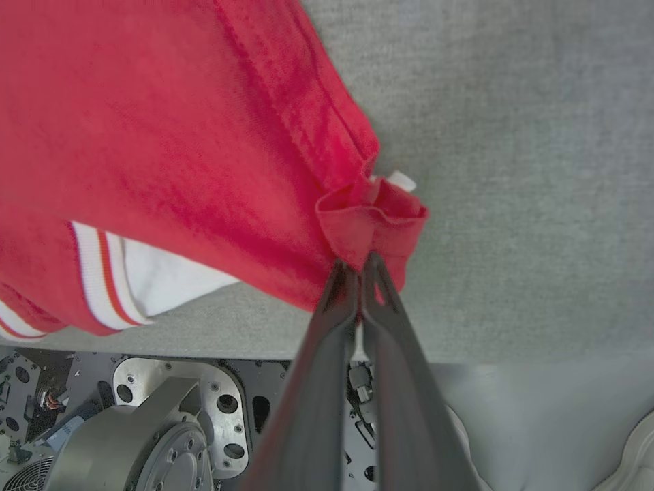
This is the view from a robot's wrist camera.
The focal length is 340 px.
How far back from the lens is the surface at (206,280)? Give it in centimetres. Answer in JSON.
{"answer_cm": 13.3}
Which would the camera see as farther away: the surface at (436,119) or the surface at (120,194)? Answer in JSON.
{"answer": "surface at (120,194)"}
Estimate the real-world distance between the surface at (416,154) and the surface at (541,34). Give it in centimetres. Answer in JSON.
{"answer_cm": 4.9}
